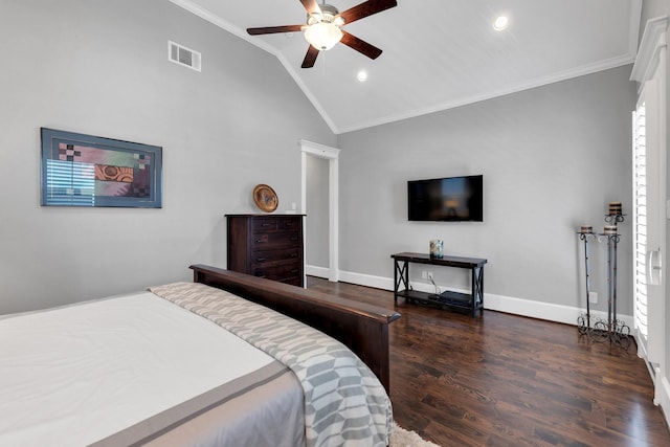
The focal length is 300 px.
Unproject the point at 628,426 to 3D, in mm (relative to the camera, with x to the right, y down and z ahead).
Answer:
(1736, 1201, 1767)

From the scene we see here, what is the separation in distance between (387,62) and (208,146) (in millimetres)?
2567

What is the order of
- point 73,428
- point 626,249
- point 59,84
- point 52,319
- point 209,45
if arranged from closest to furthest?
point 73,428, point 52,319, point 59,84, point 626,249, point 209,45

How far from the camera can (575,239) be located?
3.33m

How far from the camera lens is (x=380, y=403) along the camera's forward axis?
4.09 feet

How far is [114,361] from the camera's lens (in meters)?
1.17

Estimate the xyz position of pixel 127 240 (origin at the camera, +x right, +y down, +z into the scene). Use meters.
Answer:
(-2.05, 0.17, 2.96)

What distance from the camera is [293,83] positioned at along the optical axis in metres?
4.68

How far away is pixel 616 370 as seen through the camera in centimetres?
238

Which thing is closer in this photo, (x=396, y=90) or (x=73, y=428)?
(x=73, y=428)

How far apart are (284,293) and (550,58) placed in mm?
3797

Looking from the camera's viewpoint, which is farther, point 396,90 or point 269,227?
point 396,90

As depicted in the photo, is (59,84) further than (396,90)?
No

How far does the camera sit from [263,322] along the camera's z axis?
4.83 feet

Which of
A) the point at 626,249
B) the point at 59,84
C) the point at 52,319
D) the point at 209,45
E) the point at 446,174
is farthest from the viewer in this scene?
the point at 446,174

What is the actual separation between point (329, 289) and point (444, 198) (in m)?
2.33

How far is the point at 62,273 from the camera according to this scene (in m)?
2.59

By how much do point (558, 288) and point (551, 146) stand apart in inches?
65.0

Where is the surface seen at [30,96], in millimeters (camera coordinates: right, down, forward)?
(-2477, -1032, 2434)

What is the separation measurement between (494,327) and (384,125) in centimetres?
337

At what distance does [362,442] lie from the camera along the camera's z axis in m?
1.14

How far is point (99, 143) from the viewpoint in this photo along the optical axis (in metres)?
2.76

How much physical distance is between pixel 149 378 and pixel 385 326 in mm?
924
